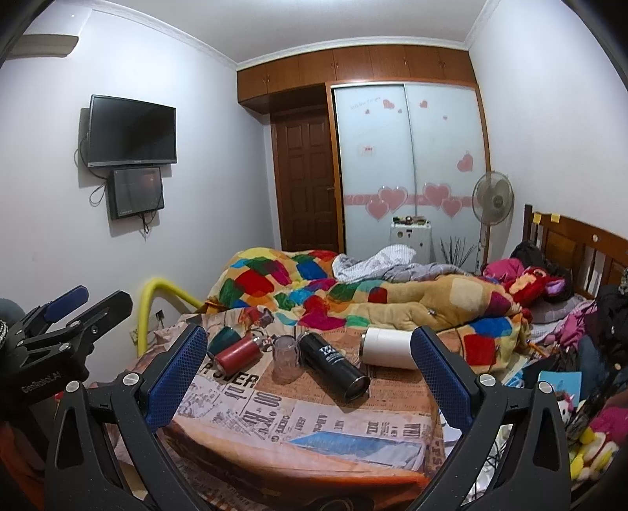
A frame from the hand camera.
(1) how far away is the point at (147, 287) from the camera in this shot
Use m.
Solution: Estimated at 1.31 m.
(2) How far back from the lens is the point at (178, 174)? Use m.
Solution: 1.58 m, roughly.
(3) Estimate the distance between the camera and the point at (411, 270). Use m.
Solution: The camera is 0.96 m from the point at (411, 270).
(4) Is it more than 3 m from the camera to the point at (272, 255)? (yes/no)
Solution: no
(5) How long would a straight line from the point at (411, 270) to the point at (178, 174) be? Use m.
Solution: Looks like 1.69 m.
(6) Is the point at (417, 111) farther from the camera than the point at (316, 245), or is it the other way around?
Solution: The point at (316, 245) is deeper.
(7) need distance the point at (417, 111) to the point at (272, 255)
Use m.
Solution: About 1.91 m apart.
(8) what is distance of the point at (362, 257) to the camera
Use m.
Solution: That's 2.41 m.
